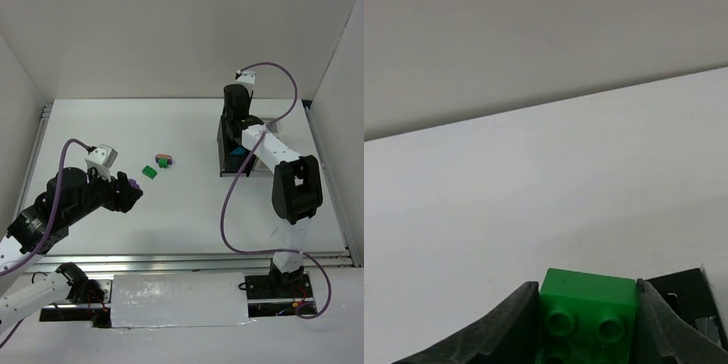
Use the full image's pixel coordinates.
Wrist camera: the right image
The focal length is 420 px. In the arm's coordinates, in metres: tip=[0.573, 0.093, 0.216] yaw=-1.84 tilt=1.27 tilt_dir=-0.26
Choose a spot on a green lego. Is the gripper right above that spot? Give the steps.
Green lego: at (585, 330)
Spot straight below the gripper: (585, 292)
Error right in the image ≈ 0.000 m
Error up in the image ≈ -0.015 m
Image right, in the arm's axes = (cos(yaw), sin(yaw)) = (cos(-1.84), sin(-1.84)) = (-0.266, -0.964)
Image up, in the arm's axes = (-sin(yaw), cos(yaw)) = (0.964, -0.266)
Move = error right × image right + error up × image up = 0.000 × (-0.266, -0.964) + (-0.015) × (0.964, -0.266) = (-0.014, 0.004) m
Target = tip + move = (0.573, 0.093) + (-0.014, 0.004) = (0.559, 0.097) m
Length of the move = √((-0.014)² + 0.004²) = 0.015 m
Lined up (within 0.02 m)? 0.015 < 0.02, so yes
